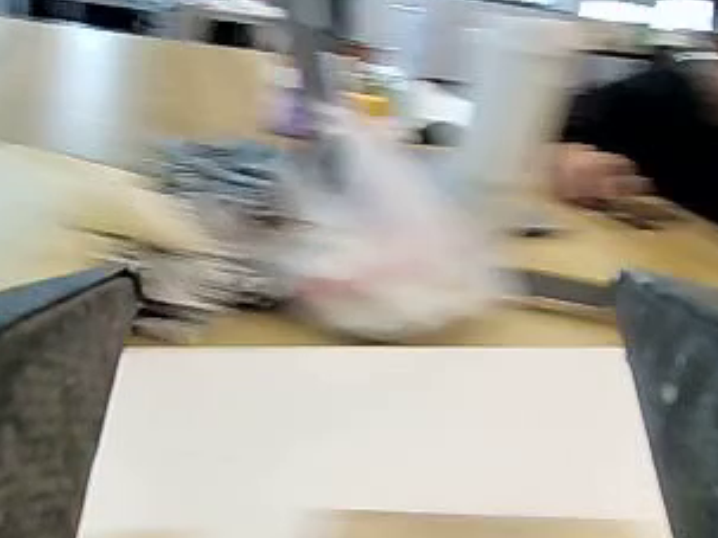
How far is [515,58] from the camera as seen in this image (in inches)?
24.97

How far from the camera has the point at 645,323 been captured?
0.287 ft

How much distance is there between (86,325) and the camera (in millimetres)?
82

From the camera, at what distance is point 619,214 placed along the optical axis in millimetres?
849

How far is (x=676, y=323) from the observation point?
0.08 metres

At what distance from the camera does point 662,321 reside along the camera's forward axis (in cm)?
8.3

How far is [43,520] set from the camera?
0.243 feet

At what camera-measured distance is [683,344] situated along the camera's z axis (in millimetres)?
78

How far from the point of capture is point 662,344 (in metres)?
0.08
